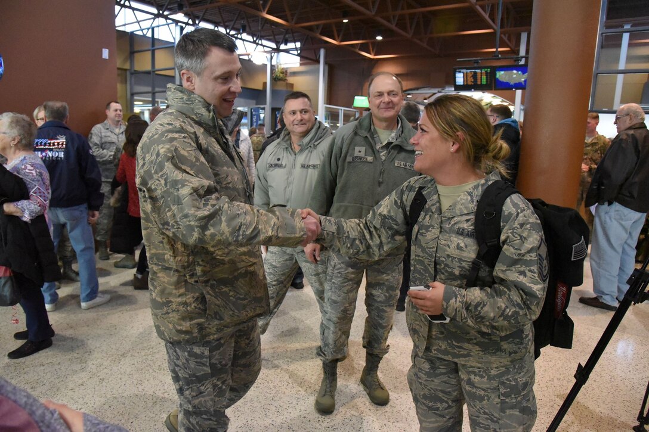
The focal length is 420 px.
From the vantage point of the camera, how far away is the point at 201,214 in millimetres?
1203

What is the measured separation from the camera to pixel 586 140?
562cm

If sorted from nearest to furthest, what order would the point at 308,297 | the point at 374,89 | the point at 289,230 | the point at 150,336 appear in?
1. the point at 289,230
2. the point at 374,89
3. the point at 150,336
4. the point at 308,297

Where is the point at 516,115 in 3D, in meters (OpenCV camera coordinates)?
(4.84, -2.55, 10.52)

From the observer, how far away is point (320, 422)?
225 cm

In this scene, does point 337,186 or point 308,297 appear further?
point 308,297

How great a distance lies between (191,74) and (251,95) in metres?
17.0

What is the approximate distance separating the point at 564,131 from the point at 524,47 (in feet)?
33.1

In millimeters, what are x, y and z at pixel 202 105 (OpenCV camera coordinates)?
(-413, -374, 1410)

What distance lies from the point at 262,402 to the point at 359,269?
95cm

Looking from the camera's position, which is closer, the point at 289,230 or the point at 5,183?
the point at 289,230

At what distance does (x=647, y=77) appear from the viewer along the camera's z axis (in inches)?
356

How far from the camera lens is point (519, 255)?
47.8 inches

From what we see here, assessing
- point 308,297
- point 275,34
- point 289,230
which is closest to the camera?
point 289,230

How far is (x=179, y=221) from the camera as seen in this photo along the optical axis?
1.22m

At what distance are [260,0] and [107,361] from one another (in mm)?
10964

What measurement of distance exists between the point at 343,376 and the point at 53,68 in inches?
193

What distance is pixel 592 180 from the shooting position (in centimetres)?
405

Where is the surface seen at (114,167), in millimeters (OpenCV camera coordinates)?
(-2481, -579, 4930)

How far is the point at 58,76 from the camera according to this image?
5020 mm

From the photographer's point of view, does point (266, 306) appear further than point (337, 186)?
No

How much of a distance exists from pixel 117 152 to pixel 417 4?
11.1 metres

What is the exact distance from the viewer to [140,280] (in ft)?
13.4
